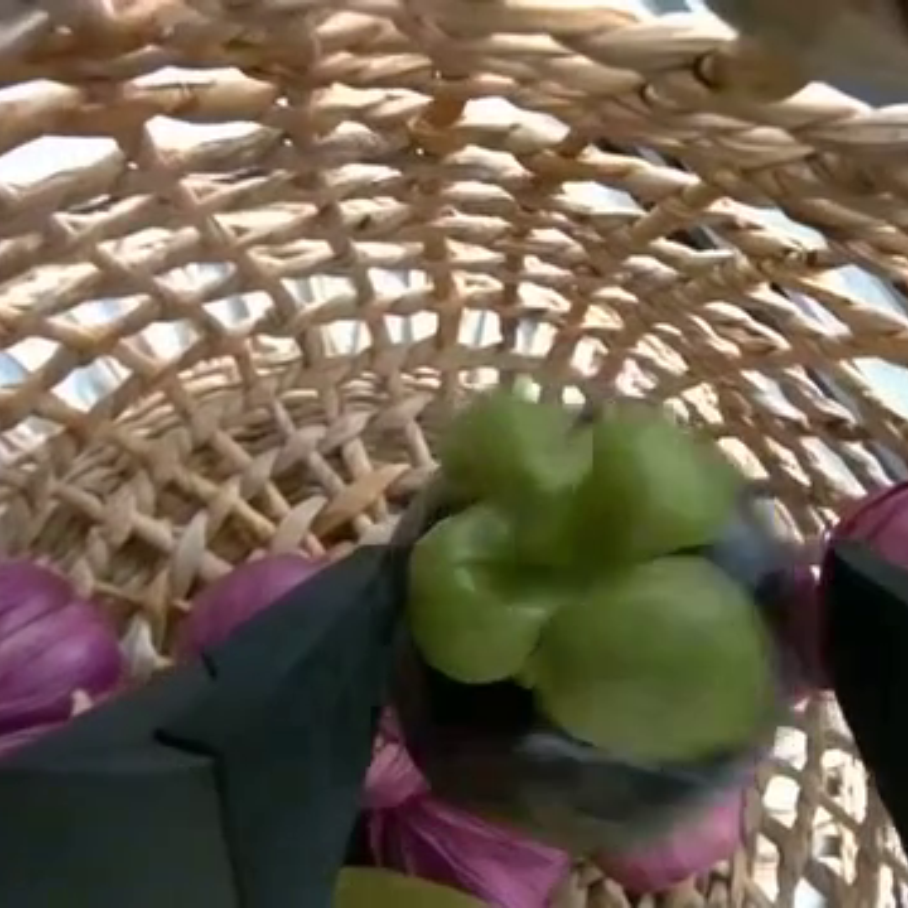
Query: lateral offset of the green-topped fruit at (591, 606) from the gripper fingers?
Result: Left: 0.2 inches
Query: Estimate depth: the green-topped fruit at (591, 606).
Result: 3.6 inches
